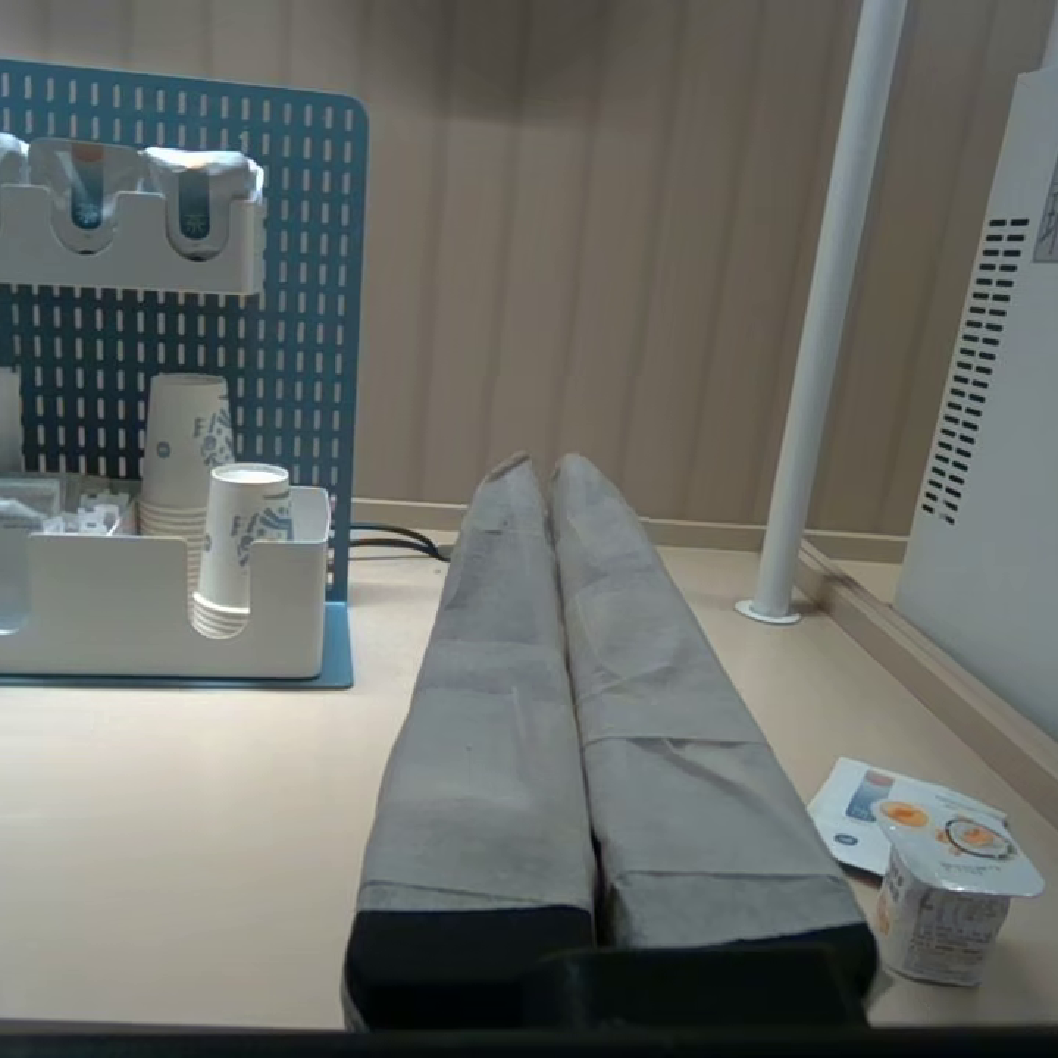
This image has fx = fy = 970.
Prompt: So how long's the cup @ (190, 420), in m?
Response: 0.096

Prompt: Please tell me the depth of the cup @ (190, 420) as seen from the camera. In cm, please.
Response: 67.4

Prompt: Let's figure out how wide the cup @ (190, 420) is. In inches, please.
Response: 2.3

